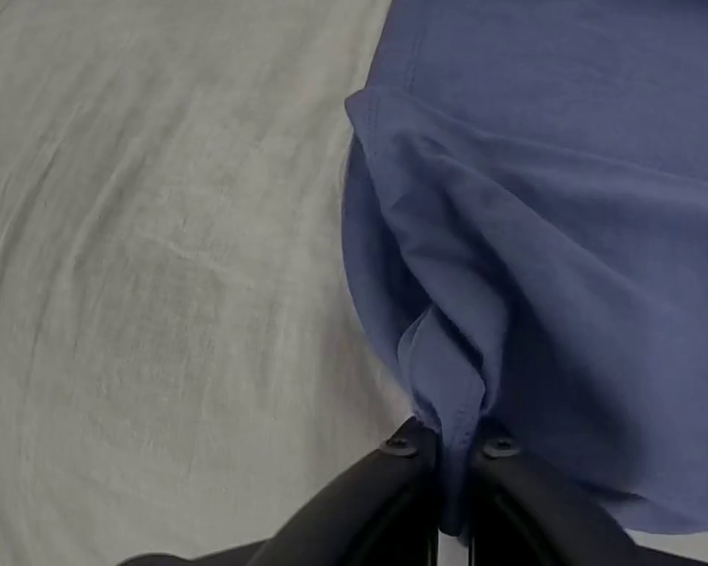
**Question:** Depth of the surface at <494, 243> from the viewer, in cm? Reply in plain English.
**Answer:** The distance from the camera to the surface at <494, 243> is 12.7 cm.

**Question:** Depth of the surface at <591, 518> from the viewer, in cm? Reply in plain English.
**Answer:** The z-distance from the camera to the surface at <591, 518> is 5.9 cm.

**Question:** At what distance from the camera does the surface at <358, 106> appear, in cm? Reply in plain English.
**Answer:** The range from the camera to the surface at <358, 106> is 16.0 cm.

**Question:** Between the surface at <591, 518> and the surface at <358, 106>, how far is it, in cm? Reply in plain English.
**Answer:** The actual distance between the surface at <358, 106> and the surface at <591, 518> is close to 15.9 cm.

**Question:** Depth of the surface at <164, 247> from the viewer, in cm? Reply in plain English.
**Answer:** The surface at <164, 247> has a depth from the camera of 16.4 cm.

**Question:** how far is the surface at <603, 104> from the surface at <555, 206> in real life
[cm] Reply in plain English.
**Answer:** The distance of the surface at <555, 206> from the surface at <603, 104> is about 6.3 cm.

